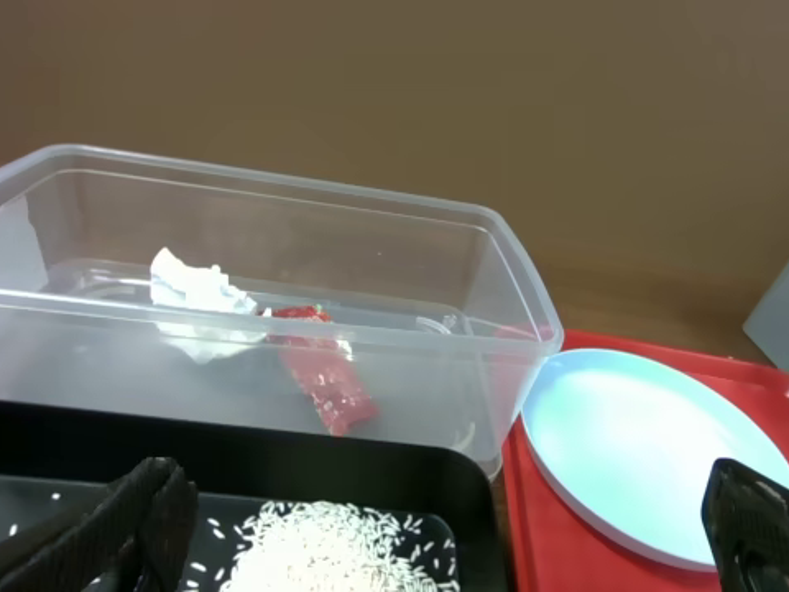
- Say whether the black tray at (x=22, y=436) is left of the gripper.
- yes
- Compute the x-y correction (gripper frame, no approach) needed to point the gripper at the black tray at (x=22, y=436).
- Move the gripper 19.7 cm to the left and 9.2 cm down.
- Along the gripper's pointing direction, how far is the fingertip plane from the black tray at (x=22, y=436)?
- That'd be 11.9 cm.
